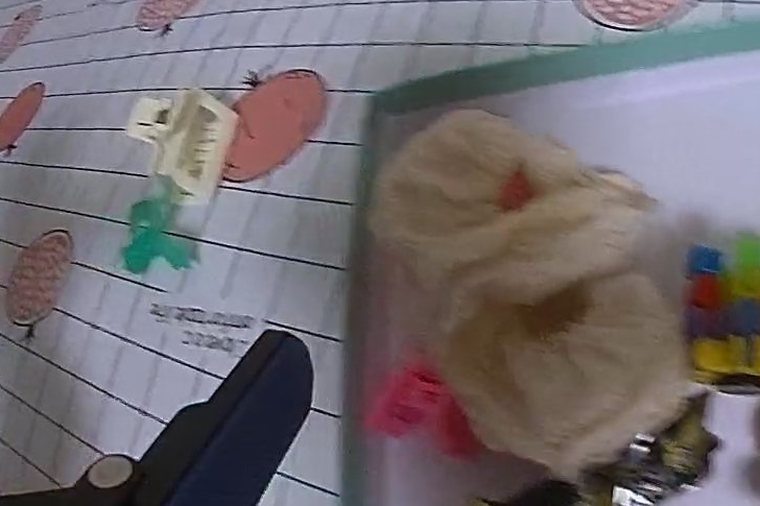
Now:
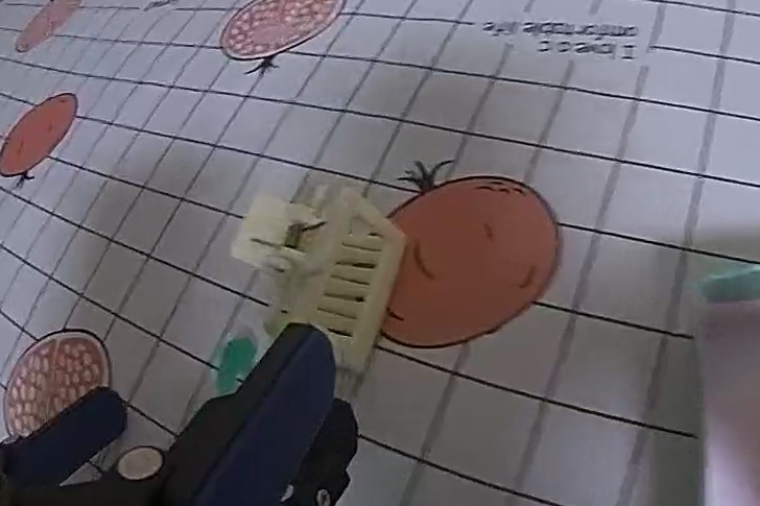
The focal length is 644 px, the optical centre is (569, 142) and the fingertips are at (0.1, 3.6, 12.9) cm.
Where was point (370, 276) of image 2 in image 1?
[212, 142]
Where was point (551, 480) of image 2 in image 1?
[309, 247]
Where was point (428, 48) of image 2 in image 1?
out of view
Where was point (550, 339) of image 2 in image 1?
[315, 162]
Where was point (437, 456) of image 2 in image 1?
[248, 244]
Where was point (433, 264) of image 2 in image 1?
[254, 130]
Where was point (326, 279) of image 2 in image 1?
[185, 145]
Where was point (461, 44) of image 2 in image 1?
out of view
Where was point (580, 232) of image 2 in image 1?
[338, 93]
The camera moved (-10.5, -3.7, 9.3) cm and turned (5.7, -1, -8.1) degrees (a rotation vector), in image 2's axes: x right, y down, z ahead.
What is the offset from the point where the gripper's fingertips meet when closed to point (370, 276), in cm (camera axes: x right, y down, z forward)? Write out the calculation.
Same point in image 1: (212, 142)
Lens distortion: too large to triangulate
Depth by eye ≈ 18.2 cm
Right of the camera ≈ -5.9 cm
Down from the camera ≈ 4.0 cm
From the fingertips = (right, down, depth) − fingertips = (-5.9, 4.0, 18.2) − (0.1, 3.6, 12.9) = (-6.0, 0.4, 5.3) cm
Would closing now pinch that exact spot? no
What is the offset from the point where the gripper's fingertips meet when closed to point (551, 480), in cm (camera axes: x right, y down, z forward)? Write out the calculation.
Same point in image 1: (309, 247)
Lens distortion: too large to triangulate
Depth by eye ≈ 15.0 cm
Right of the camera ≈ -0.4 cm
Down from the camera ≈ 8.7 cm
From the fingertips = (right, down, depth) − fingertips = (-0.4, 8.7, 15.0) − (0.1, 3.6, 12.9) = (-0.5, 5.1, 2.1) cm
Would closing now pinch that exact spot? no
